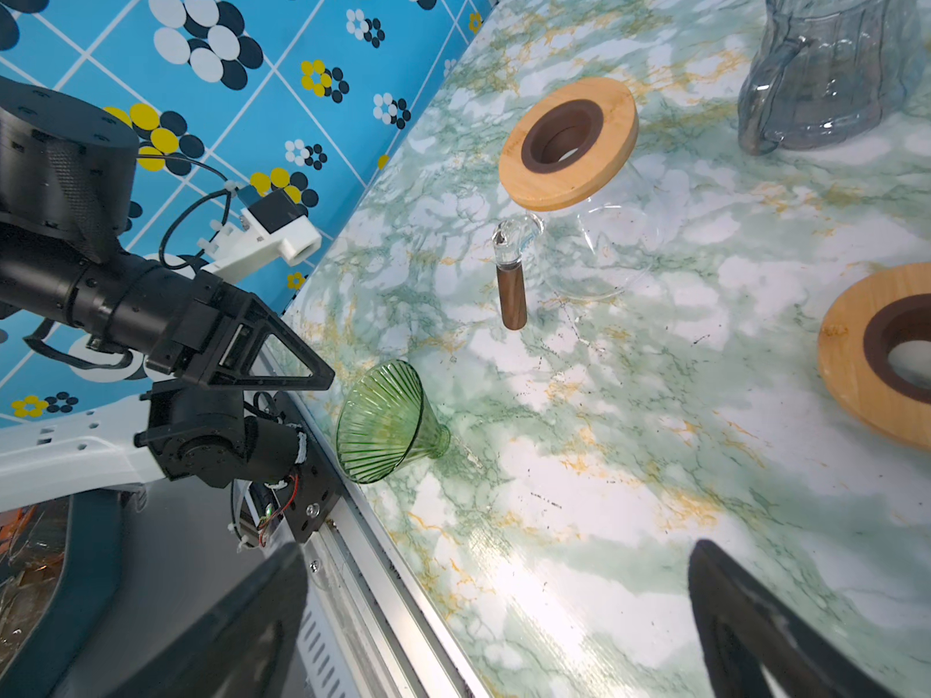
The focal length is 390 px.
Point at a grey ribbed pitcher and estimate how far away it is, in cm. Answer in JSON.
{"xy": [838, 61], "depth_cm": 25.1}
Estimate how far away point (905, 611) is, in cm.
19.3
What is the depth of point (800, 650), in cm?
6.0
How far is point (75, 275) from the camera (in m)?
0.241
